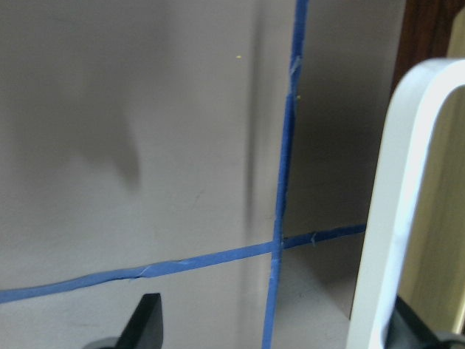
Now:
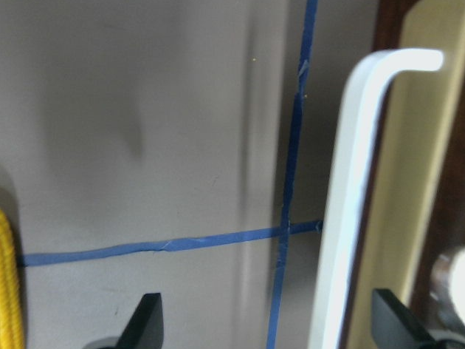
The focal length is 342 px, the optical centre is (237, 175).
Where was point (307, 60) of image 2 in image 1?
[299, 56]
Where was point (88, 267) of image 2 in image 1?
[53, 302]
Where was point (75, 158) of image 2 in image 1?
[29, 179]
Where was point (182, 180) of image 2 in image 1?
[160, 197]
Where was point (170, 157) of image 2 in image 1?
[144, 172]
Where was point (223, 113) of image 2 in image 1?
[205, 119]
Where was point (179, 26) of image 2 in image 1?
[150, 18]
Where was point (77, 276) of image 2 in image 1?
[40, 313]
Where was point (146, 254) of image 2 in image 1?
[121, 283]
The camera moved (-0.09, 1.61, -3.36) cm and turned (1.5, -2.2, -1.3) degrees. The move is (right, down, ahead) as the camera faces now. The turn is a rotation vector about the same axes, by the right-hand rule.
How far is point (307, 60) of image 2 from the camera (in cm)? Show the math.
Same point in image 1: (299, 56)
Lens distortion: small
Without the rotation = (299, 56) rotated by (-1.5, 2.2, 1.3) degrees = (315, 67)
Parallax in x = 315 - 307 = 8 px, too small to triangulate
Depth by eye ~ 27.8 cm
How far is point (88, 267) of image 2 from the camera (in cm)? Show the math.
Same point in image 1: (53, 302)
Lens distortion: small
Without the rotation = (53, 302) rotated by (-1.5, 2.2, 1.3) degrees = (65, 306)
Parallax in y = 306 - 267 = 39 px
Pixels from centre = 306 - 175 = 131 px
Depth = (focal length * move down - pixels from centre * move ahead) / parallax = (342 * 1.61 - 131 * (-3.36)) / 39 = (550.62 - (-440.16)) / 39 = 990.78 / 39 = 25.4 cm
